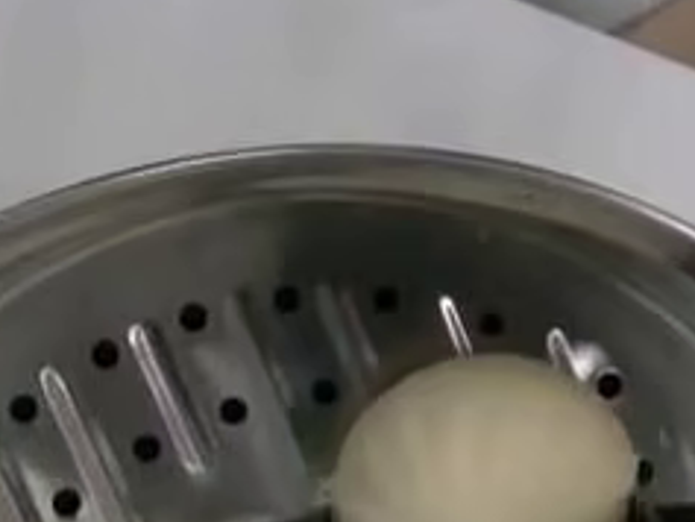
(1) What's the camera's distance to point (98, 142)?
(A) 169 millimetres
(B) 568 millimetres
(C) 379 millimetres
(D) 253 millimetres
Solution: C
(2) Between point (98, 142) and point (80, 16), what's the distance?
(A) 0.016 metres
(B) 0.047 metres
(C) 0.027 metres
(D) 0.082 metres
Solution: B
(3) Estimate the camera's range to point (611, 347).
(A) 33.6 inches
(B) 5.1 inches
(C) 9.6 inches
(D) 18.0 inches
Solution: C
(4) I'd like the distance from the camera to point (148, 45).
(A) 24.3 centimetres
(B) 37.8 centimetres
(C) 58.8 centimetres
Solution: B
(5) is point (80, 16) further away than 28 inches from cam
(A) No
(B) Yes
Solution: A
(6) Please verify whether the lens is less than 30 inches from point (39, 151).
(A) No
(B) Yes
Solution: B
